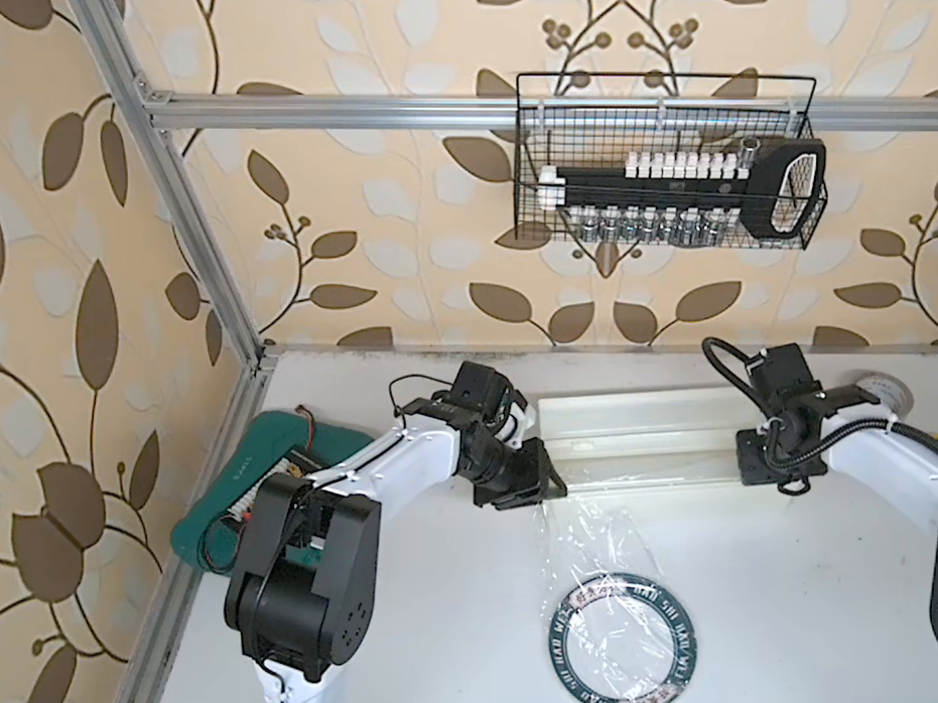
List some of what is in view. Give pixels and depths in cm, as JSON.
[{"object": "black socket set holder", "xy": [772, 189], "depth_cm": 85.5}, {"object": "clear tape roll", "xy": [890, 393], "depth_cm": 113.8}]
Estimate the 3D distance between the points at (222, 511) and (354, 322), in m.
0.404
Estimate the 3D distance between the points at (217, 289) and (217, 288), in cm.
0.2
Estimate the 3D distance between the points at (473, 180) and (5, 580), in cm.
71.6
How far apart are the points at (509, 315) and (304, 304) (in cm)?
32.9
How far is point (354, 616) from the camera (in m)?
0.551
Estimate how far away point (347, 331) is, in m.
1.253
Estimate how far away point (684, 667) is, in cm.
88.5
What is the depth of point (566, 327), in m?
1.237
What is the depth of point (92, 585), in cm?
87.6
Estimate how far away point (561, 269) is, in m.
1.145
